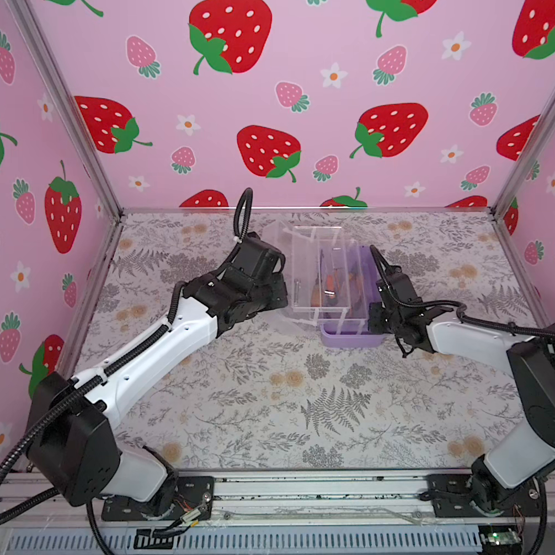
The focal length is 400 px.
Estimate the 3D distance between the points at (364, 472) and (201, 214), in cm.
81.8
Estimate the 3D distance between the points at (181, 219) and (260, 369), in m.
0.538
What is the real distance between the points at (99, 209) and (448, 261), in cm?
102.4
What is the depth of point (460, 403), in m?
0.871
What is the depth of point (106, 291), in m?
1.058
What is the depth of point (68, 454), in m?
0.419
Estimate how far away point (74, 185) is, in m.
1.049
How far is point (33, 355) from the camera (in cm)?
88.4
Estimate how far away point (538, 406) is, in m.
0.486
